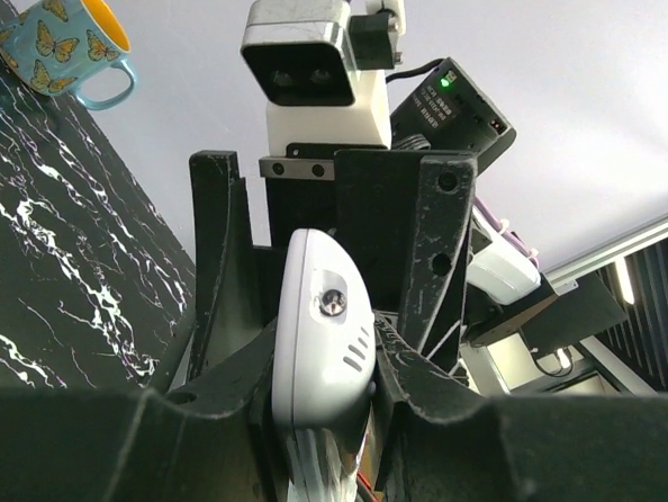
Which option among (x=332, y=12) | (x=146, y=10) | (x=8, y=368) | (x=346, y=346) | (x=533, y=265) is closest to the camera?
(x=346, y=346)

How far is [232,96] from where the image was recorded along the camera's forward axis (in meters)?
0.693

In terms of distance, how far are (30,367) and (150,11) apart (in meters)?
0.537

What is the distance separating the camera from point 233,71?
681mm

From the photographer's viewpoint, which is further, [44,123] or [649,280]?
[649,280]

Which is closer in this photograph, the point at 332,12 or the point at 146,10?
the point at 332,12

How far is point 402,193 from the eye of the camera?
0.193 meters

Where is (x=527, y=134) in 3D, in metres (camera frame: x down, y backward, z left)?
(-0.198, -0.745, -0.330)

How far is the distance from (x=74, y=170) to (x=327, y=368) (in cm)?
55.3

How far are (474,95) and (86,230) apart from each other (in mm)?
438

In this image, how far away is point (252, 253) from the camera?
22.2cm

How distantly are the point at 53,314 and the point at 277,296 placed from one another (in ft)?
0.890

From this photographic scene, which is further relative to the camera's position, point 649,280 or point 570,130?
point 649,280

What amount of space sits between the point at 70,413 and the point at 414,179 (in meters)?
0.171

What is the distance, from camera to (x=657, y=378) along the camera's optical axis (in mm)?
3342

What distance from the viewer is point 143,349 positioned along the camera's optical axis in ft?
1.581

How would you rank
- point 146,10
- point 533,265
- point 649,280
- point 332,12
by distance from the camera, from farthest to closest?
point 649,280
point 146,10
point 533,265
point 332,12

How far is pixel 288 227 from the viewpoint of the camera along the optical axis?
0.226 metres

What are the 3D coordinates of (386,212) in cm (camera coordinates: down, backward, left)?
(-1.7, -19.8, -2.4)

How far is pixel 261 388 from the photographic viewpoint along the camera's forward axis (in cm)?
8.1

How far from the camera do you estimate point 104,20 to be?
21.39 inches

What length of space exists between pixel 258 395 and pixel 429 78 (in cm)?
22.6

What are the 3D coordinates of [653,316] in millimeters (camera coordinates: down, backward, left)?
(495, -3243, -2408)
